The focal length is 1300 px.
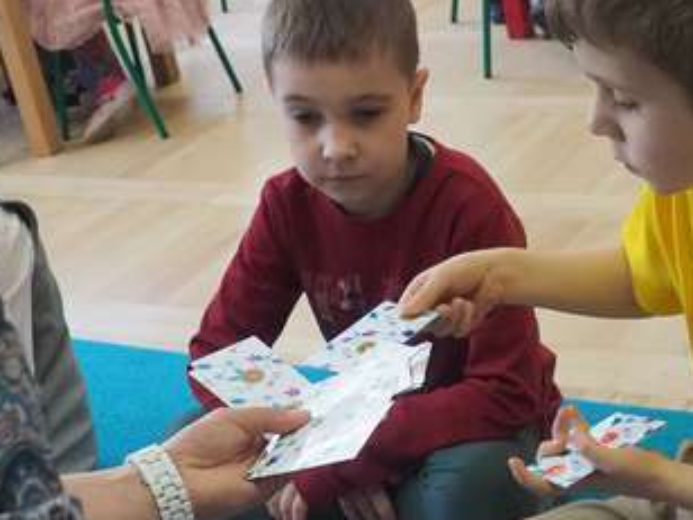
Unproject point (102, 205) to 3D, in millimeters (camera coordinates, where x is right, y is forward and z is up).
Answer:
(-720, 3928, 164)

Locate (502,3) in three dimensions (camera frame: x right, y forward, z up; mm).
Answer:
(588, 4817, 965)

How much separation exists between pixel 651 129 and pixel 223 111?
340cm

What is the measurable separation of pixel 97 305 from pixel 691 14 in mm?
2260

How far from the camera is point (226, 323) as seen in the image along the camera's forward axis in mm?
2047

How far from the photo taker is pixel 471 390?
1885mm

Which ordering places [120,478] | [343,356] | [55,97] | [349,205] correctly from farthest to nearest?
[55,97]
[349,205]
[343,356]
[120,478]

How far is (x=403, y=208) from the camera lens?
1894mm

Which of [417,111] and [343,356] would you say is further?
[417,111]

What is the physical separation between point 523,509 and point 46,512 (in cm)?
133

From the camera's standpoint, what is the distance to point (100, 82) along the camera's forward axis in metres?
4.69

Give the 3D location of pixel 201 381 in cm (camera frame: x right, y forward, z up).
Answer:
(-18, 169, -15)

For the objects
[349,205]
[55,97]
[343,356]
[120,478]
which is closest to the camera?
[120,478]

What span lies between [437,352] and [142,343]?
44.6 inches

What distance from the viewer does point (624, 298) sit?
1.59 metres

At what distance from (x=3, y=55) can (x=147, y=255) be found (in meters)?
1.31

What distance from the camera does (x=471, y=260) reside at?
1.60m

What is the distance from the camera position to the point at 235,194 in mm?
3789

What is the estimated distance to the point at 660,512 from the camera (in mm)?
1614

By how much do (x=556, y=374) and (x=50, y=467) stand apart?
1919 millimetres

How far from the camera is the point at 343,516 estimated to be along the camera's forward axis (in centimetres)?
202

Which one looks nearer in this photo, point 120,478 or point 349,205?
point 120,478
